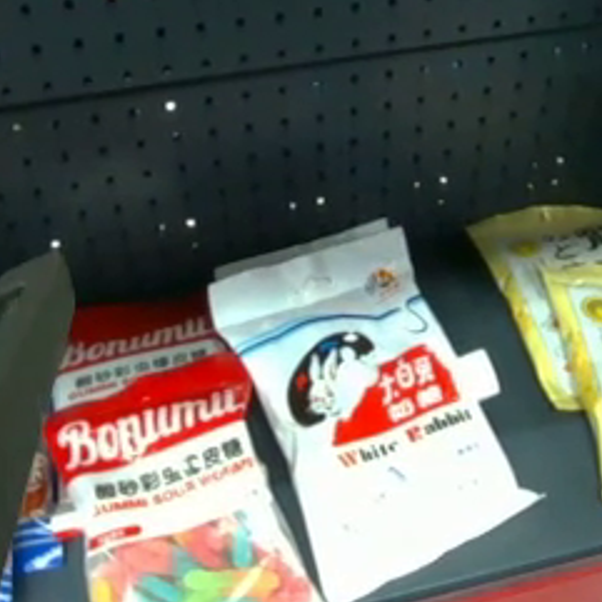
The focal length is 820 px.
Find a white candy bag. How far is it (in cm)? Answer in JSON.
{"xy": [408, 485], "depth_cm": 47.6}
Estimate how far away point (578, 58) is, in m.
0.58
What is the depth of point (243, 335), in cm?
52.7
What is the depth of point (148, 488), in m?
0.47
